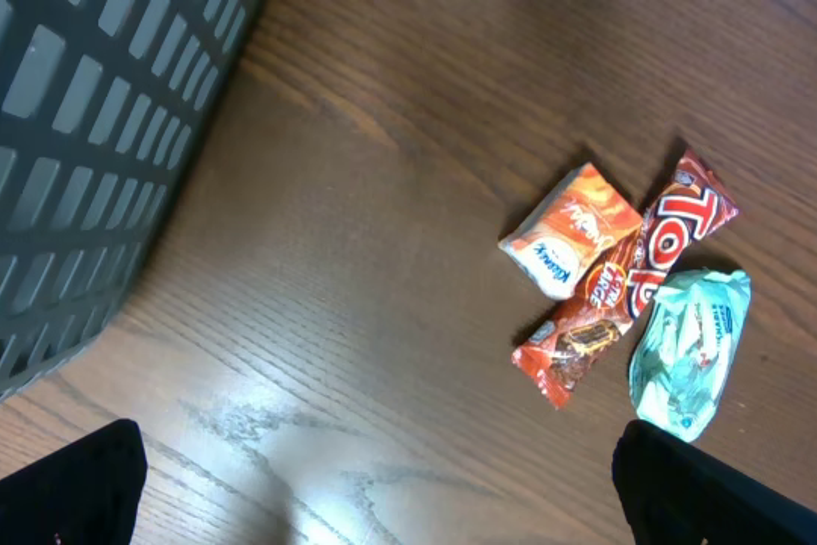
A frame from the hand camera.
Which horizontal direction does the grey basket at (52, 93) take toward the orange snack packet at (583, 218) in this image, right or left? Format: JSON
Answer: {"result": "right"}
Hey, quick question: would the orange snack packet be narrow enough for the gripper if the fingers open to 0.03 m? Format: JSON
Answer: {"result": false}
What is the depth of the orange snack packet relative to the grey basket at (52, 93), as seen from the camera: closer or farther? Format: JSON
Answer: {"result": "farther"}
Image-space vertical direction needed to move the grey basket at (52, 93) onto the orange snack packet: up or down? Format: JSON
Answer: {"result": "down"}
